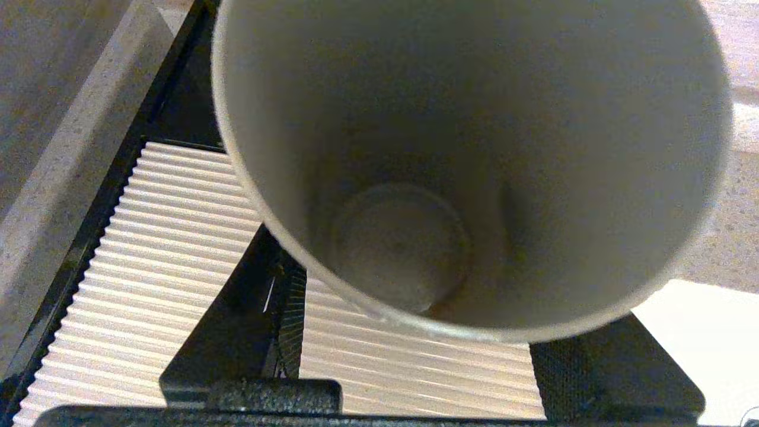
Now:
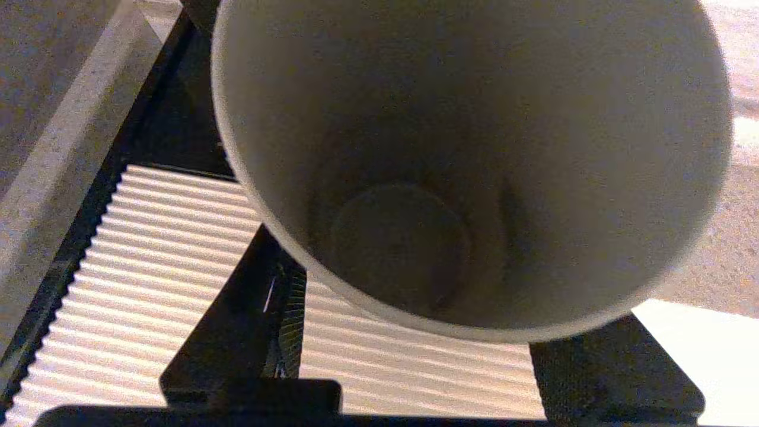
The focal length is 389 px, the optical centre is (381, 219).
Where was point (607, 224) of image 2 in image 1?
[569, 136]
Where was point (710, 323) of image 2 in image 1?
[696, 293]
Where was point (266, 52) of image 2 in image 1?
on the gripper
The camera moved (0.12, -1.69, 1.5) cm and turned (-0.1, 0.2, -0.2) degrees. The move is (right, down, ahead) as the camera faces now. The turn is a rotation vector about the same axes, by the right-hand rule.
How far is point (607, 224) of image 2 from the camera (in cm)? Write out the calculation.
Same point in image 1: (569, 136)
Lens distortion: small
Corrected for the turn = (569, 136) rotated by (0.1, -0.2, 0.2) degrees = (568, 136)
Disparity in y = 136 - 224 = -88 px
Pixels from centre = 136 - 219 = -83 px
Depth = (focal length * move down - pixels from centre * move ahead) / disparity = (389 * (-1.69) - (-83) * 1.5) / (-88) = (-657.41 - (-124.5)) / (-88) = -532.91 / (-88) = 6.1 cm
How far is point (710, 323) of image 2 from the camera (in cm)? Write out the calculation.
Same point in image 1: (696, 293)
Lens distortion: small
Corrected for the turn = (696, 293) rotated by (0.1, -0.2, 0.2) degrees = (693, 293)
Disparity in y = 293 - 323 = -30 px
Pixels from centre = 293 - 219 = 74 px
Depth = (focal length * move down - pixels from centre * move ahead) / disparity = (389 * (-1.69) - 74 * 1.5) / (-30) = (-657.41 - 111) / (-30) = -768.41 / (-30) = 25.6 cm
